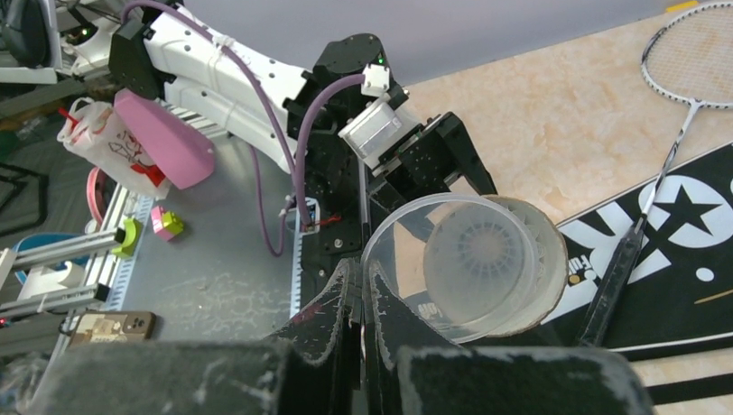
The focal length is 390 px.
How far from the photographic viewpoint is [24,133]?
3.177m

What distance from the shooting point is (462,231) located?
164mm

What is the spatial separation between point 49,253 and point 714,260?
1.145 meters

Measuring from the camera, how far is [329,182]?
553mm

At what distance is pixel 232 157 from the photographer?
2.724 ft

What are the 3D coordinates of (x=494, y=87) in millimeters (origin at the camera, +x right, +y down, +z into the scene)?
(231, -216, 705)

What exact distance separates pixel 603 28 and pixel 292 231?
71.8cm

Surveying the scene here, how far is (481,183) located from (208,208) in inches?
23.23

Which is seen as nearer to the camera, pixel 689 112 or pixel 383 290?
pixel 383 290

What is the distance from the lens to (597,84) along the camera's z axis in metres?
0.639

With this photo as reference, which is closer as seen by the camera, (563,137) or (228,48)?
(228,48)

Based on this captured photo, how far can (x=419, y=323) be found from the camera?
8.7 cm

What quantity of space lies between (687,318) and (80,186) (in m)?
3.039

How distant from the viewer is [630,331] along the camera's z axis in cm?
43.2

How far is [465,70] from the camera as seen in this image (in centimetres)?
75.1

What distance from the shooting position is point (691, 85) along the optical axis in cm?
58.1

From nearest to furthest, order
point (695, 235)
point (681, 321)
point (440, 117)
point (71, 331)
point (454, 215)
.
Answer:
point (454, 215)
point (440, 117)
point (681, 321)
point (695, 235)
point (71, 331)

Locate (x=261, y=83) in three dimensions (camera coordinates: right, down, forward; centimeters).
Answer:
(-11.7, -13.8, 43.8)

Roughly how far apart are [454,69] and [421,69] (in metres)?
0.073

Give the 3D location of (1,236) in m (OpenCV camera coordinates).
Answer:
(-2.304, 0.186, 2.466)

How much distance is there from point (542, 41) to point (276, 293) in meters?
0.707

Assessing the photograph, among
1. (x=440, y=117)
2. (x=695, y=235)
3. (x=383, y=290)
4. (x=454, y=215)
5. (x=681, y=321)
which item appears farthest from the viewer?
(x=695, y=235)
